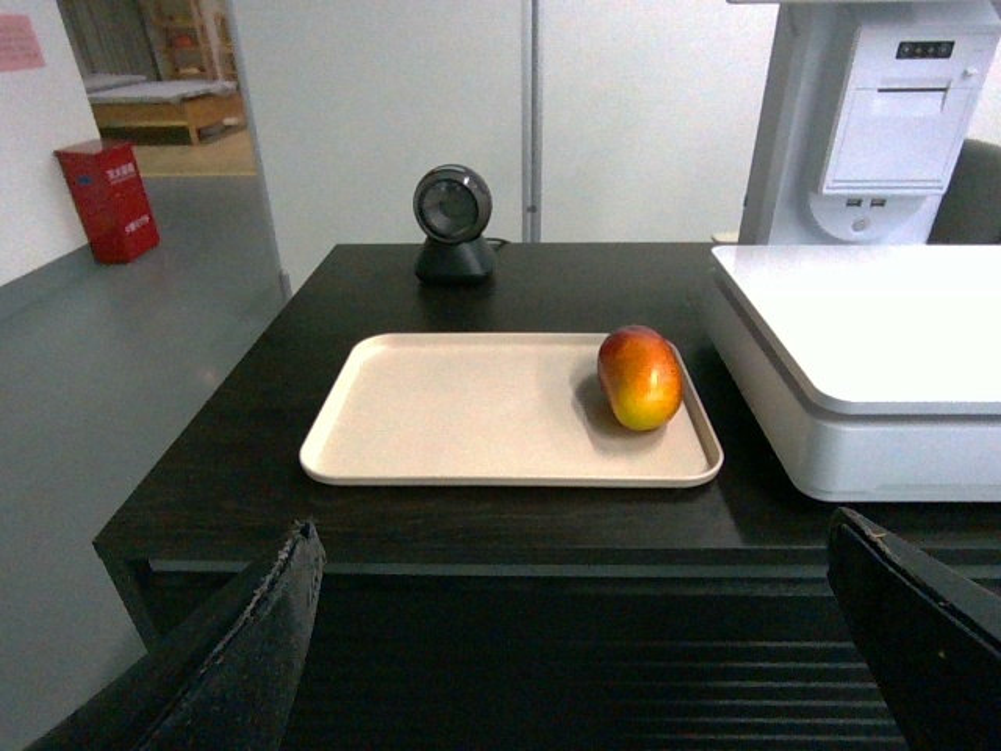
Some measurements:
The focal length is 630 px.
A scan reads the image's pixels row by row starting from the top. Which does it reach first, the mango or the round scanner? The round scanner.
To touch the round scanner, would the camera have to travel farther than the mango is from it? Yes.
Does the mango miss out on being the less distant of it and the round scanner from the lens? No.
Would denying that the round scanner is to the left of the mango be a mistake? Yes.
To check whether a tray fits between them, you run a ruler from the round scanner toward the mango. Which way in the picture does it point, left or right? Right.
